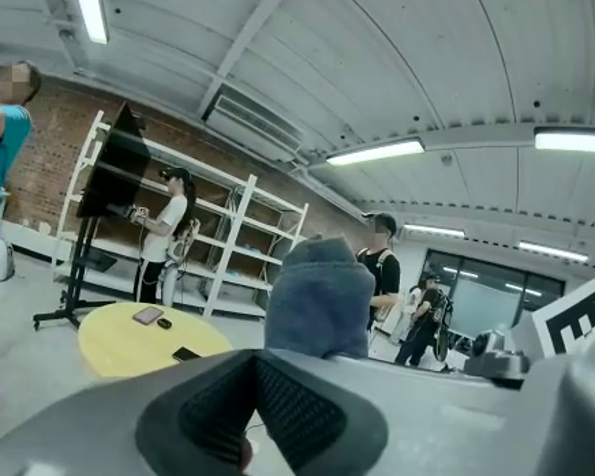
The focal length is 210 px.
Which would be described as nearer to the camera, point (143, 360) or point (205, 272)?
point (143, 360)

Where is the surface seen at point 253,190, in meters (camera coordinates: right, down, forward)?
(-0.527, -0.591, 2.452)

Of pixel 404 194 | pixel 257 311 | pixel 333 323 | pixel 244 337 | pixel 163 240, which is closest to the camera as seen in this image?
pixel 333 323

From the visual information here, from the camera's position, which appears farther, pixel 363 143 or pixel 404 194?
pixel 404 194

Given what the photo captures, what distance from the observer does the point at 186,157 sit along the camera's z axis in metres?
1.935

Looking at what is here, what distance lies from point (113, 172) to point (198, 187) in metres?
1.630

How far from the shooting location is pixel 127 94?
5.797ft

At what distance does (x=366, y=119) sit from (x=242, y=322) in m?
2.842

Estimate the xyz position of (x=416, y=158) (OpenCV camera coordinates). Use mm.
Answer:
(1497, -970, 2424)

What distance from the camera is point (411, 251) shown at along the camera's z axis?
505.8 centimetres

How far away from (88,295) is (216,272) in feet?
4.841

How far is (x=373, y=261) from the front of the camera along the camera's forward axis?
1.477 meters

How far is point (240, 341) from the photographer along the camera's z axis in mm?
2050

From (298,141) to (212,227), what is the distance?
5.377 ft

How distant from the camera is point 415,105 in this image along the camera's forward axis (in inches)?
64.79

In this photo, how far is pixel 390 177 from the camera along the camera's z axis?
3.127m

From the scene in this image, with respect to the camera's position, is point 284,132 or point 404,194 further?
point 404,194

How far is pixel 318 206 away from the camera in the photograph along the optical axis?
3887 mm

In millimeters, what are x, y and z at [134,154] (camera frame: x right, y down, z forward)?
(-1205, -673, 1210)

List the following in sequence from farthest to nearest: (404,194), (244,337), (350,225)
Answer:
(350,225) > (404,194) > (244,337)

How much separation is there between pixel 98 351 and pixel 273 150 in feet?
9.388

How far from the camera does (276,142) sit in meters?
2.529

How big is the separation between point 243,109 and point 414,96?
1.714 m
